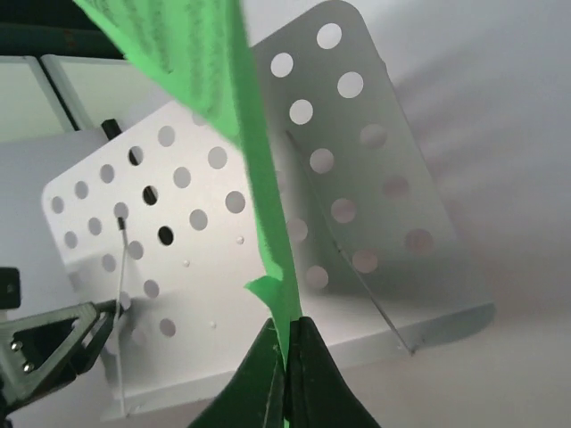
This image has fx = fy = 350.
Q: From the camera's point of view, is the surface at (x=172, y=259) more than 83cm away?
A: no
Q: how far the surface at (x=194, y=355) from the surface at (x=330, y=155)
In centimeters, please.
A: 23.5
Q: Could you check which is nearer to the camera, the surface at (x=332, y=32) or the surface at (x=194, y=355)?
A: surface at (x=332, y=32)
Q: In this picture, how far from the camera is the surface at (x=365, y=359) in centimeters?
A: 26.6
